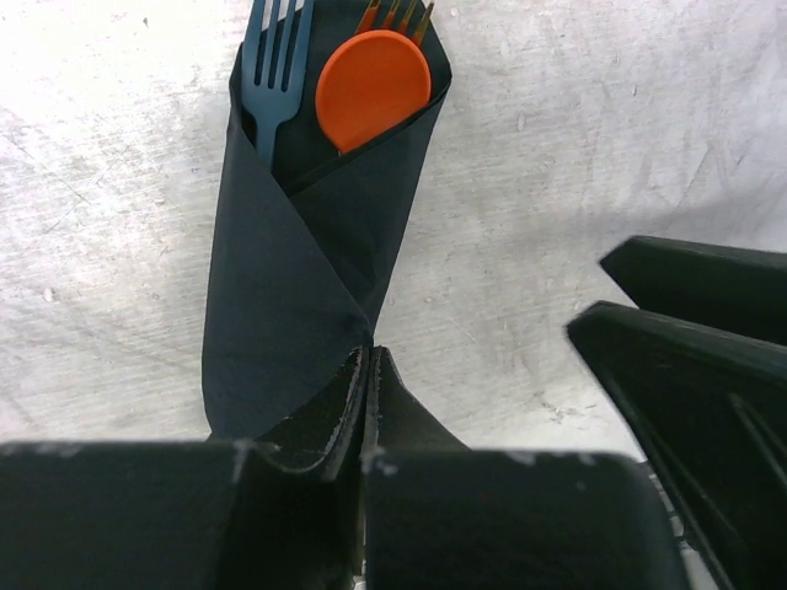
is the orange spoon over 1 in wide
Yes
